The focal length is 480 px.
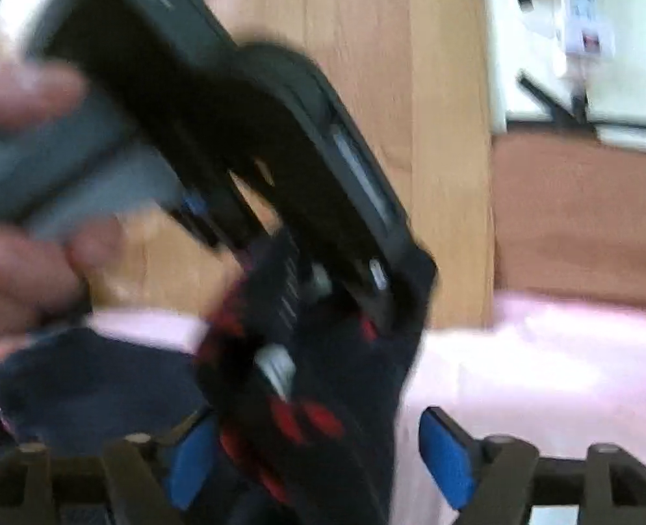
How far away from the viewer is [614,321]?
44.2cm

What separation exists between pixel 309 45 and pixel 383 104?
103 mm

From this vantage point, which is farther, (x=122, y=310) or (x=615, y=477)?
(x=122, y=310)

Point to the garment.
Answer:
[314,405]

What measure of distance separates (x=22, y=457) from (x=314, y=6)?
50.3 centimetres

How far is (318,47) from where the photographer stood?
1.565 feet

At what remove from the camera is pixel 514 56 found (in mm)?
431

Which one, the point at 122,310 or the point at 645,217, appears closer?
the point at 645,217

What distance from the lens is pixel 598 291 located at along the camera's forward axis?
1.480 feet

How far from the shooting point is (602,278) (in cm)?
44.7

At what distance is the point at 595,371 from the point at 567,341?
0.199 ft

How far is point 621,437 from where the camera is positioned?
0.955ft

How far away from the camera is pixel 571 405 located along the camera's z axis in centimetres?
34.5

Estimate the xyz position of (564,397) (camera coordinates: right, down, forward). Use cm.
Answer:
(20.3, 11.0, 35.6)

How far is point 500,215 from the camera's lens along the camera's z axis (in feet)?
1.53

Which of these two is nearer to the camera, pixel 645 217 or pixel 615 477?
pixel 615 477

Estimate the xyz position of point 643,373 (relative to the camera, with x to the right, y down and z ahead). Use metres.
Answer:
(0.297, 0.096, 0.365)

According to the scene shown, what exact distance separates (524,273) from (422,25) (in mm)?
275
